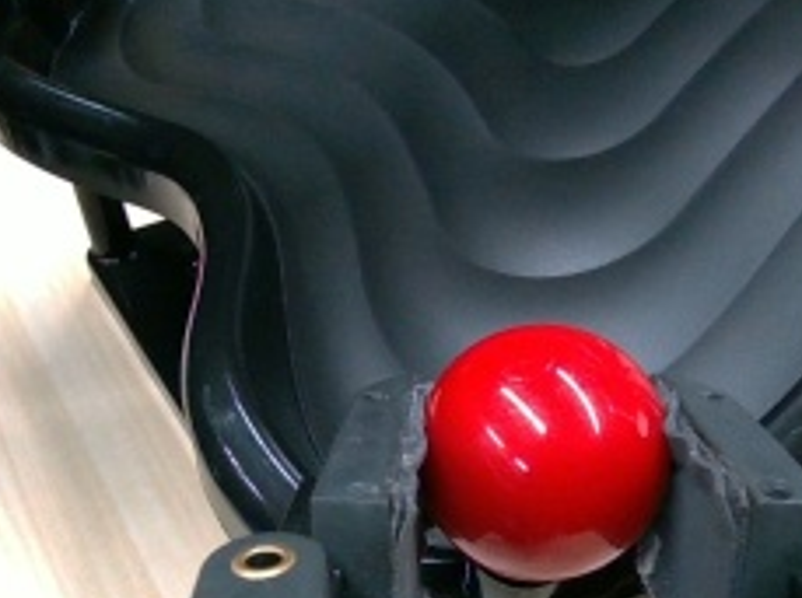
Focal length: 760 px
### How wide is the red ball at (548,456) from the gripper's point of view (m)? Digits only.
0.028

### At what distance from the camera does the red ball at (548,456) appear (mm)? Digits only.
84

